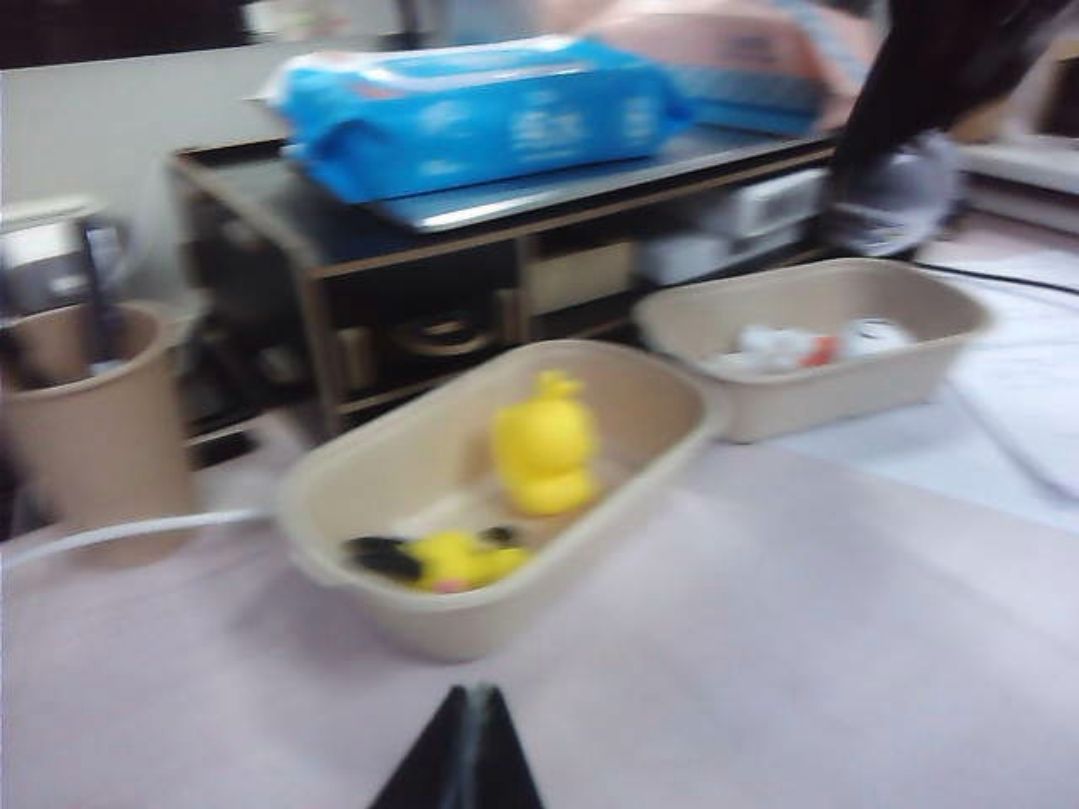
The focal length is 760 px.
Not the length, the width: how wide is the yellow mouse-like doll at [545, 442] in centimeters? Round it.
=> approximately 4 cm
